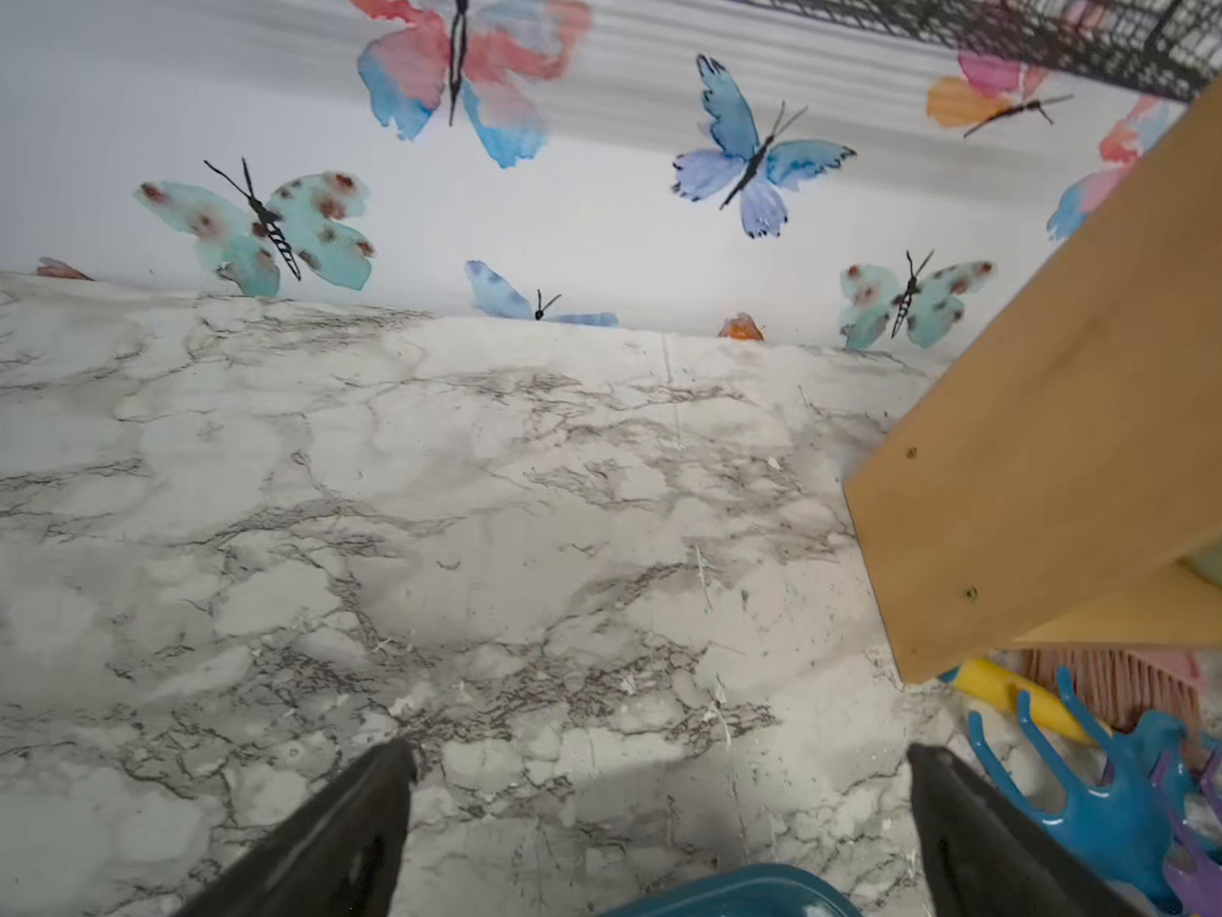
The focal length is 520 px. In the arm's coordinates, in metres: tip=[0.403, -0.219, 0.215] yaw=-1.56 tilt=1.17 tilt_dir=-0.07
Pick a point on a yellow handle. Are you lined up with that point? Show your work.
Yellow handle: at (986, 680)
Spot straight below the gripper: (575, 876)
Offset right in the image ≈ 0.238 m
Offset up in the image ≈ 0.089 m
Image right, in the arm's axes = (cos(yaw), sin(yaw)) = (cos(-1.56), sin(-1.56)) = (0.011, -1.000)
Image up, in the arm's axes = (-sin(yaw), cos(yaw)) = (1.000, 0.011)
Move = offset right * image right + offset up * image up = 0.238 * (0.011, -1.000) + 0.089 * (1.000, 0.011) = (0.092, -0.237) m
New position = tip + move = (0.403, -0.219) + (0.092, -0.237) = (0.495, -0.456) m
Length of the move = sqrt(0.092^2 + (-0.237)^2) = 0.254 m
Lined up (within 0.02 m)? 0.254 >= 0.02, so no
